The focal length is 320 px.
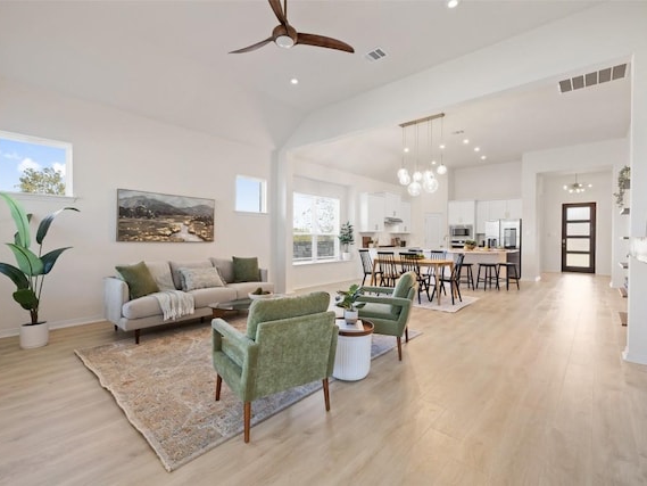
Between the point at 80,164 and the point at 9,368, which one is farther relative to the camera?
the point at 80,164

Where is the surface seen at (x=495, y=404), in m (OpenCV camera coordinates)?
(1.33, 1.25, 2.48)

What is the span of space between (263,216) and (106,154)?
9.93 feet

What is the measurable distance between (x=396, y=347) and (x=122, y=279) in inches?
140

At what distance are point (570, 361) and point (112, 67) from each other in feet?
21.3

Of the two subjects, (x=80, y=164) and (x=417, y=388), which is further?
(x=80, y=164)

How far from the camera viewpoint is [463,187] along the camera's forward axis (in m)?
11.3

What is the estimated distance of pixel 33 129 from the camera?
414cm

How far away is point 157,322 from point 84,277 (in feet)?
5.21

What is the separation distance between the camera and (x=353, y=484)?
1.67 meters

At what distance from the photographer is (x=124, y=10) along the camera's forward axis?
347cm

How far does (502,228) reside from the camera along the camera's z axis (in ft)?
32.6

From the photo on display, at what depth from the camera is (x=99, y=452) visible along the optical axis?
1.90 meters

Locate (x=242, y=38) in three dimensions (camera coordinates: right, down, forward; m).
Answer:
(-1.01, -2.55, 3.95)

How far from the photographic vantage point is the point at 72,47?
152 inches

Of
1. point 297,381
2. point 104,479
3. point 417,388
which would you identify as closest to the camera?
point 104,479

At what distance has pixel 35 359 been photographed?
10.8ft

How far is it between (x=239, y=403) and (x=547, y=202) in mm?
12274

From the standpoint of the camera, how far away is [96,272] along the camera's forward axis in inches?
184

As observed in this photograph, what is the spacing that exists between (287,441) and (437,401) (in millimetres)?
1232

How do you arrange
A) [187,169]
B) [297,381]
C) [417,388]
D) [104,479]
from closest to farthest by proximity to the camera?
1. [104,479]
2. [297,381]
3. [417,388]
4. [187,169]

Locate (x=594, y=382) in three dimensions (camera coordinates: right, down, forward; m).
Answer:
(2.37, 1.23, 2.83)
